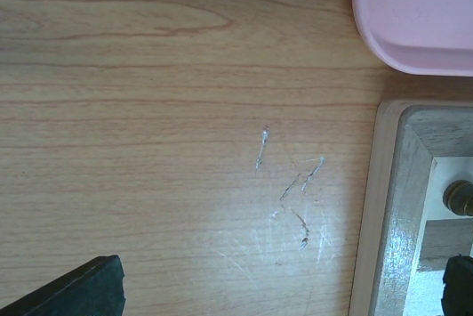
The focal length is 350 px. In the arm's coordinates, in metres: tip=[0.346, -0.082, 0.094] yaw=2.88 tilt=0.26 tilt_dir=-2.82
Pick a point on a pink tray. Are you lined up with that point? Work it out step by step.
Pink tray: pixel (467, 6)
Going straight down, the gripper lands at: (247, 177)
Gap right in the picture ≈ 0.107 m
Gap up in the picture ≈ 0.080 m
Picture right, in the arm's axes = (cos(yaw), sin(yaw)) = (cos(2.88), sin(2.88)) = (-0.966, 0.259)
Picture up, in the arm's axes = (-sin(yaw), cos(yaw)) = (-0.259, -0.966)
Move = gap right × picture right + gap up × picture up = 0.107 × (-0.966, 0.259) + 0.080 × (-0.259, -0.966) = (-0.124, -0.050) m
Goal = tip + move = (0.346, -0.082) + (-0.124, -0.050) = (0.222, -0.132) m
Length of the move = √((-0.124)² + (-0.050)²) = 0.134 m
Lined up (within 0.02 m)? 0.134 ≥ 0.02, so no
